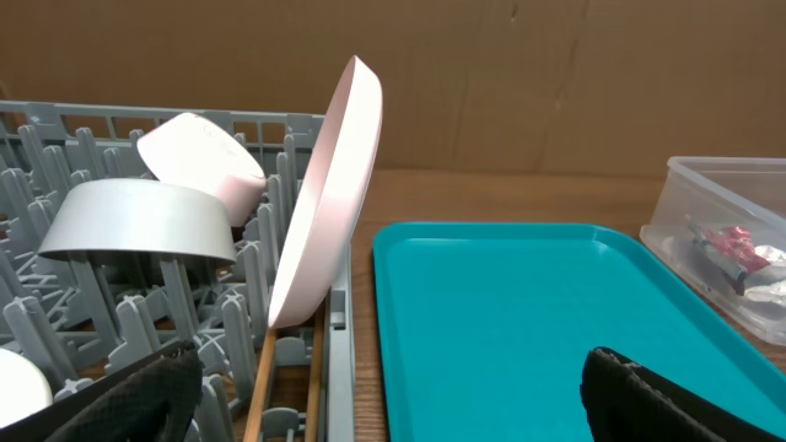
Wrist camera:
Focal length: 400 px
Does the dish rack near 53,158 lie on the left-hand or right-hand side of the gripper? Left.
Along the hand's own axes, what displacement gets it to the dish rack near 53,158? Left 33.2 cm, then down 4.2 cm, then forward 30.1 cm.
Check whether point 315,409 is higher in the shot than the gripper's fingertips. No.
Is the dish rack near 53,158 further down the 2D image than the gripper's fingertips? No.
